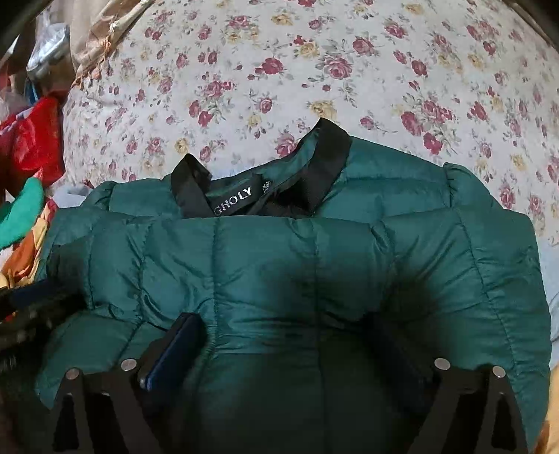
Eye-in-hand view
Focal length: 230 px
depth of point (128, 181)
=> The range from the camera to point (128, 181) is 0.294m.
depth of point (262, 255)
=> The range from the camera to point (262, 255) is 0.111m.
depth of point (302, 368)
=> The range from the camera to point (302, 368) is 0.090m.
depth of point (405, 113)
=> The range from the camera to point (405, 113) is 0.193m.
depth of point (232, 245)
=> The range from the camera to point (232, 245) is 0.114m.
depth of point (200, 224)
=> The range from the camera to point (200, 224) is 0.123m.
